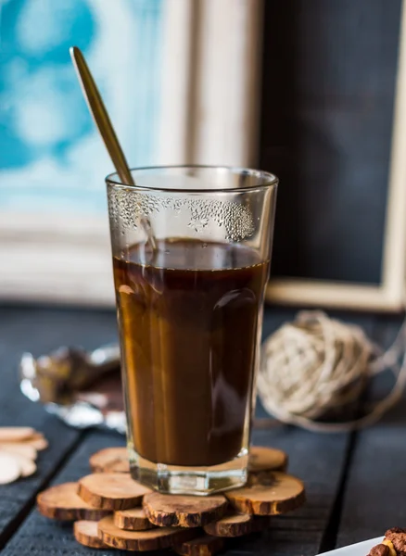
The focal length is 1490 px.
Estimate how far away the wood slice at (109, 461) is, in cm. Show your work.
Opposite edges: (89, 460), (128, 460)
Actual size ≈ 2.0 cm
Size in the image = 128 − 89 = 39 px
Distance = focal length × actual size ÷ size in the image = 1490 × 2.0 ÷ 39 = 76.4 cm
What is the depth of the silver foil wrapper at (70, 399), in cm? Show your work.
Opposite edges: (20, 387), (120, 387)
Actual size ≈ 5.9 cm
Size in the image = 120 − 20 = 100 px
Distance = focal length × actual size ÷ size in the image = 1490 × 5.9 ÷ 100 = 87.9 cm
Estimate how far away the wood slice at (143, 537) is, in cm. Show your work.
Opposite edges: (97, 522), (196, 536)
Actual size ≈ 4.6 cm
Size in the image = √((196 − 97)² + (536 − 522)²) = 100 px
Distance = focal length × actual size ÷ size in the image = 1490 × 4.6 ÷ 100 = 68.5 cm
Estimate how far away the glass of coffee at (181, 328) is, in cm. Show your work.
Opposite edges: (191, 165), (191, 494)
Actual size ≈ 15.5 cm
Size in the image = 494 − 165 = 329 px
Distance = focal length × actual size ÷ size in the image = 1490 × 15.5 ÷ 329 = 70.2 cm
